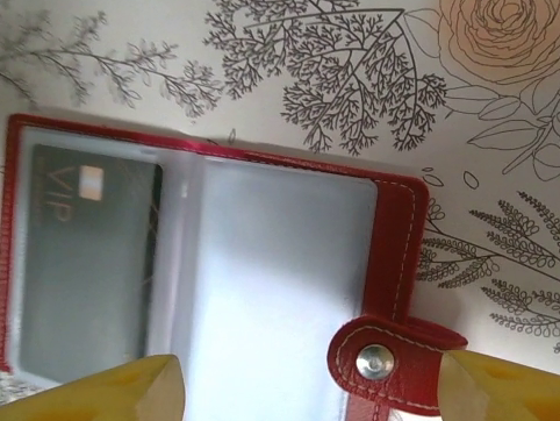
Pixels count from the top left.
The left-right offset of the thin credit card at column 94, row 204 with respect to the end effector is 0.073 m left.
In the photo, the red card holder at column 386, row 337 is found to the right of the gripper.
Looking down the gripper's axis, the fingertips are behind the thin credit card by 0.070 m.
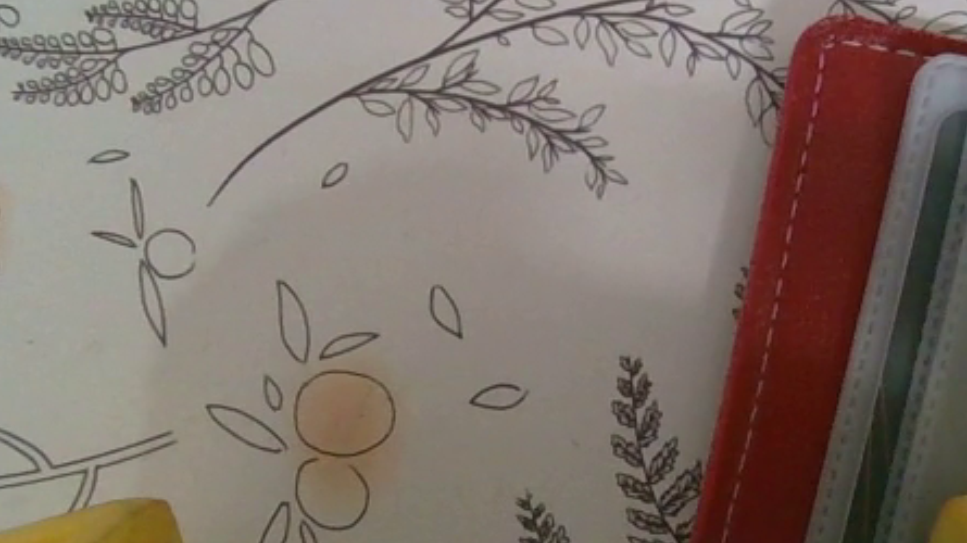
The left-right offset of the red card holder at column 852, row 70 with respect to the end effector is 0.029 m right.
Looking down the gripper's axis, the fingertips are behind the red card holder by 0.026 m.
